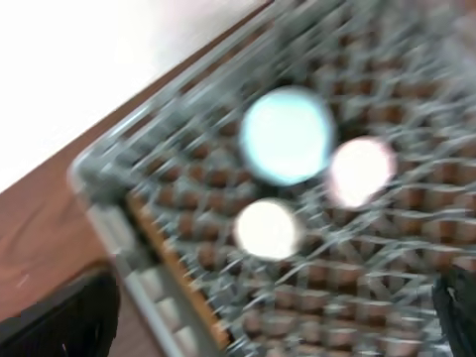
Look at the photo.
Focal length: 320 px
Is the rack at pixel x=374, y=259 on the gripper's right or left side?
a: right
b: left
a
Would the rack at pixel x=374, y=259 remain out ahead of the end effector after it moves 20 inches forward?
a: Yes
b: No
b
